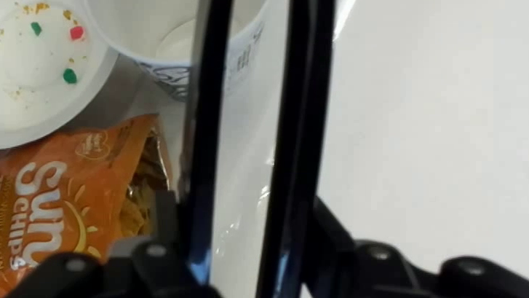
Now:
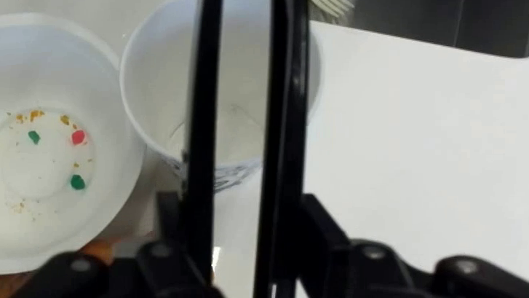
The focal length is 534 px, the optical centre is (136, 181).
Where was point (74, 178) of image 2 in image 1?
[67, 72]
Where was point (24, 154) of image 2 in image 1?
[25, 45]
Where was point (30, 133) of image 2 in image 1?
[33, 25]
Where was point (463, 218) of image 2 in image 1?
[438, 156]
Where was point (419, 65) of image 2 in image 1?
out of view
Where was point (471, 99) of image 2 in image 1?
[479, 33]
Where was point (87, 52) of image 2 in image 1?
out of view
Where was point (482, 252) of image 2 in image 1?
[449, 192]
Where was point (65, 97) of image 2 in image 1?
out of view
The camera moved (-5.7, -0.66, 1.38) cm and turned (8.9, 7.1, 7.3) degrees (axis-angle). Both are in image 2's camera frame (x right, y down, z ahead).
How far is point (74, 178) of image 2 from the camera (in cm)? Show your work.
Match in image 1: (67, 72)
Lens distortion: small
With the camera's turn undone = (67, 72) rotated by (-8.9, -7.1, -7.3) degrees = (-8, 169)
Shift in x = -8 − 74 = -82 px
Pixels from centre = -8 − 136 = -144 px
Depth = (focal length × move right − pixels from centre × move ahead) / shift = (534 × (-5.7) − (-144) × 1.38) / (-82) = (-3043.8 − (-198.72)) / (-82) = -2845.08 / (-82) = 34.7 cm
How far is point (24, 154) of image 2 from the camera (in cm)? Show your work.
Match in image 1: (25, 45)
Lens distortion: small
With the camera's turn undone = (25, 45) rotated by (-8.9, -7.1, -7.3) degrees = (-54, 147)
Shift in x = -54 − 24 = -78 px
Pixels from centre = -54 − 136 = -190 px
Depth = (focal length × move right − pixels from centre × move ahead) / shift = (534 × (-5.7) − (-190) × 1.38) / (-78) = (-3043.8 − (-262.2)) / (-78) = -2781.6 / (-78) = 35.7 cm
